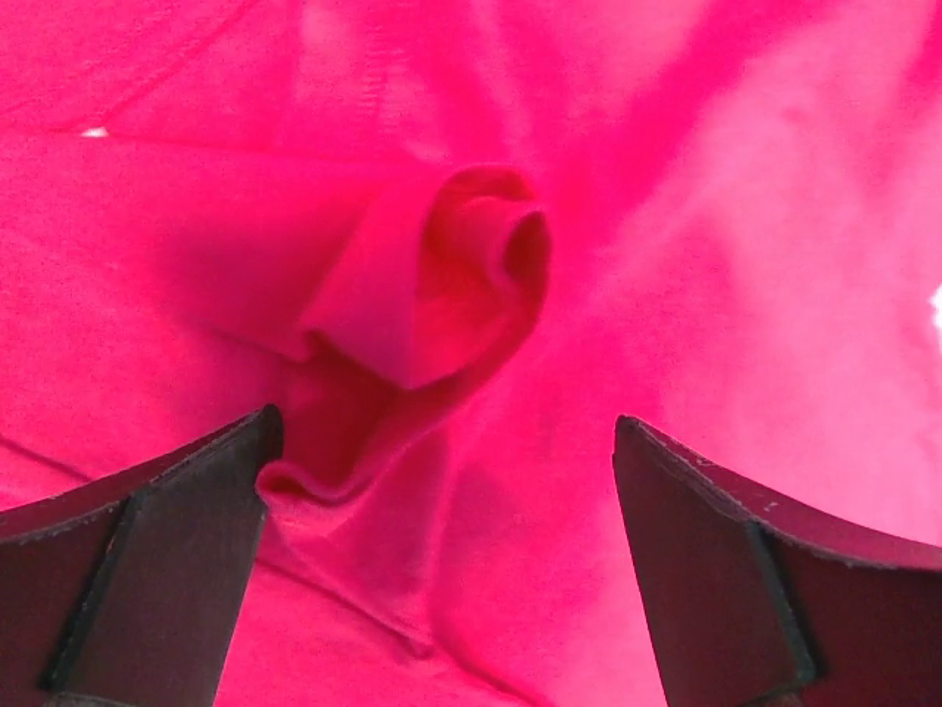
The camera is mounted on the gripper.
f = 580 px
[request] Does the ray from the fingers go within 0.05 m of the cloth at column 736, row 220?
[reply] No.
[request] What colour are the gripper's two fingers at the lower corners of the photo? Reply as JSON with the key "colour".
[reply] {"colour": "black"}
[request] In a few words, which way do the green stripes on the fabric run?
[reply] No stripes; it's plain pinkish-red.
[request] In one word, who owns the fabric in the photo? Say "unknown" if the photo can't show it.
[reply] Unknown
